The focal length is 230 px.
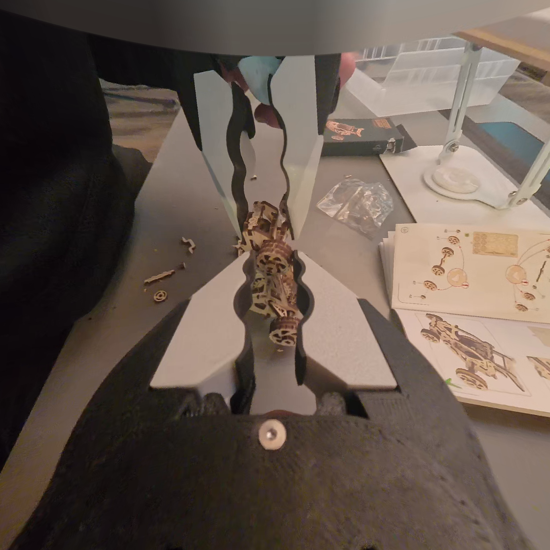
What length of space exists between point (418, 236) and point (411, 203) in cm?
11.5

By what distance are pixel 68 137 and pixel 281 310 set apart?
0.215 m

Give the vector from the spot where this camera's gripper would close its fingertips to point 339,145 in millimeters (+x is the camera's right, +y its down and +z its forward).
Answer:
(107, -201, 231)

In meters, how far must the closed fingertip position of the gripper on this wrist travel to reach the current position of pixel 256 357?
0.105

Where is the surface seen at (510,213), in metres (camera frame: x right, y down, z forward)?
(0.307, -0.080, 0.301)

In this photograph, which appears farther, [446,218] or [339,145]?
[339,145]

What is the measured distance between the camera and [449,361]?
0.178 m

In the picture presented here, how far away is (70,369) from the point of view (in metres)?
0.203

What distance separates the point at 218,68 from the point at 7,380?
0.981 feet

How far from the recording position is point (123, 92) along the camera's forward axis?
2546mm

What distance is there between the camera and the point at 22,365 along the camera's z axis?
201 mm

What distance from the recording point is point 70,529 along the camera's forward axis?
3.8cm

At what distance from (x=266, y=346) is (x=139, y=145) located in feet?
7.438

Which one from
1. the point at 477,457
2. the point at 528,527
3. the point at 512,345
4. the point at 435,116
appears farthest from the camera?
the point at 435,116

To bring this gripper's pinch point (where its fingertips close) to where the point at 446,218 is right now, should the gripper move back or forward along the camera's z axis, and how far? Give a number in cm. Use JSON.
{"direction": "forward", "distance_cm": 14.8}

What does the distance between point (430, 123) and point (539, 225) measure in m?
0.305

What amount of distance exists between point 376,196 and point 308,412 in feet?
0.874

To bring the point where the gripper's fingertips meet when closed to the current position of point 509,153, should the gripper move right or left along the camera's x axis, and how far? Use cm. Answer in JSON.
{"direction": "right", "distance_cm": 40.1}

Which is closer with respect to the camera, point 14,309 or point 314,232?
point 14,309

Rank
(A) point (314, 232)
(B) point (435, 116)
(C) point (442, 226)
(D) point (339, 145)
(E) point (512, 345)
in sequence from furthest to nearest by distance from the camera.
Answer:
(B) point (435, 116), (D) point (339, 145), (A) point (314, 232), (C) point (442, 226), (E) point (512, 345)

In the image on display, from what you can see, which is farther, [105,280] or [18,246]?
[105,280]

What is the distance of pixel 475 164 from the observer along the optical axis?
0.368 meters

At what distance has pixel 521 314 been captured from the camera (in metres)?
0.218

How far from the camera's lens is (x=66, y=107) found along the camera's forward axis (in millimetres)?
174

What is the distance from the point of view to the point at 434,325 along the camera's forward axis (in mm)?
204

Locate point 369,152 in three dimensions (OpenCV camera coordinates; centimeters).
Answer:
(16.0, -20.9, 39.3)

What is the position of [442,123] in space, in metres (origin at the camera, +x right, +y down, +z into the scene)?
(0.338, -0.304, 0.465)
